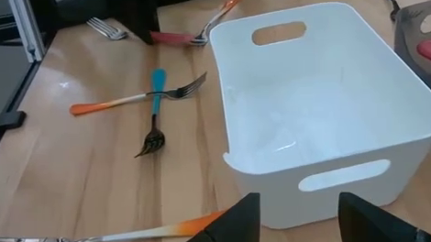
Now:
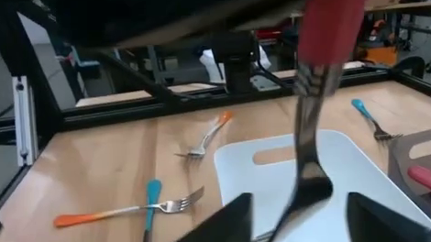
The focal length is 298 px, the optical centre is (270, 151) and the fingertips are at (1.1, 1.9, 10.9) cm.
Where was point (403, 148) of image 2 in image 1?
[414, 19]
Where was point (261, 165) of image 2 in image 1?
[262, 45]
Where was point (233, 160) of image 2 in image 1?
[230, 40]
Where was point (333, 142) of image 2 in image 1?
[338, 16]
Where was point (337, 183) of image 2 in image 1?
[341, 63]
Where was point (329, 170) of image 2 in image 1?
[334, 47]
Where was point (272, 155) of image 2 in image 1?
[274, 33]
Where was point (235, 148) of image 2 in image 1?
[231, 25]
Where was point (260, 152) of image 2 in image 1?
[260, 30]
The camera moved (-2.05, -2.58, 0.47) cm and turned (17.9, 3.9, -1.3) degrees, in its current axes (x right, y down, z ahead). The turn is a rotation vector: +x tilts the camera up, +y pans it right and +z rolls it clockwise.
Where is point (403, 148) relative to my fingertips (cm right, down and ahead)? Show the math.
Match in image 1: (414, 19)
Lens distortion: small
Without the rotation = (414, 19) rotated by (-17.9, -3.9, 1.3) degrees = (381, 125)
Shift in y = 125 - 148 = -23 px
Pixels from centre = 125 - 151 = -26 px
Depth = (focal length × move down - pixels from centre × move ahead) / shift = (298 × (-2.58) - (-26) × 0.47) / (-23) = (-768.84 - (-12.22)) / (-23) = -756.62 / (-23) = 32.9 cm
Right of the camera = (x - centre x) × depth / focal length = (403 - 270) × 32.9 / 298 = 14.7 cm
Down from the camera = (y - centre y) × depth / focal length = (148 - 151) × 32.9 / 298 = -0.3 cm
Offset = (right, down, depth) - fingertips = (14.7, -0.3, 32.9) - (1.1, 1.9, 10.9) = (13.6, -2.2, 22.0) cm
Between the fingers? no
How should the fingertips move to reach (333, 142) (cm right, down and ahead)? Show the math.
Match in image 1: (338, 16)
Lens distortion: small
Without the rotation = (338, 16) rotated by (-17.9, -3.9, 1.3) degrees = (314, 119)
Shift in y = 119 - 142 = -23 px
Pixels from centre = 119 - 151 = -32 px
Depth = (focal length × move down - pixels from centre × move ahead) / shift = (298 × (-2.58) - (-32) × 0.47) / (-23) = (-768.84 - (-15.04)) / (-23) = -753.8 / (-23) = 32.8 cm
Right of the camera = (x - centre x) × depth / focal length = (333 - 270) × 32.8 / 298 = 6.9 cm
Down from the camera = (y - centre y) × depth / focal length = (142 - 151) × 32.8 / 298 = -1.0 cm
Offset = (right, down, depth) - fingertips = (6.9, -1.0, 32.8) - (1.1, 1.9, 10.9) = (5.8, -2.9, 21.9) cm
Between the fingers? no
